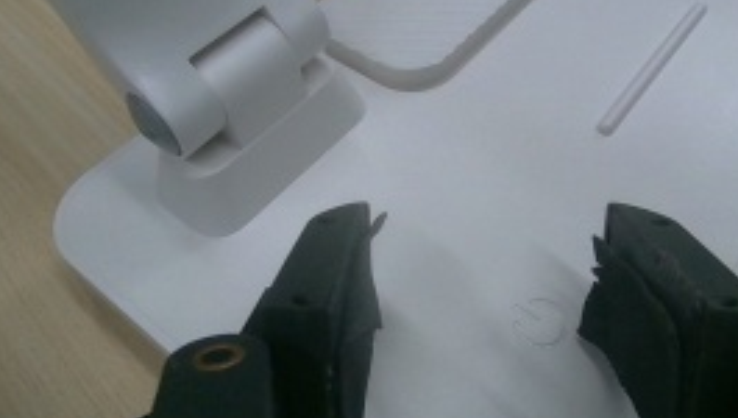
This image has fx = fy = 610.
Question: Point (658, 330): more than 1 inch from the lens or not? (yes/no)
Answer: yes

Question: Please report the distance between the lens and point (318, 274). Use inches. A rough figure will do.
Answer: 3 inches

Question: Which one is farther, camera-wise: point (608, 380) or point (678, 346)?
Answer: point (608, 380)

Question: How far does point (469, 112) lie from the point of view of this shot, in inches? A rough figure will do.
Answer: 5 inches

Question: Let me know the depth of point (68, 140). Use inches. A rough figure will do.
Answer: 7 inches

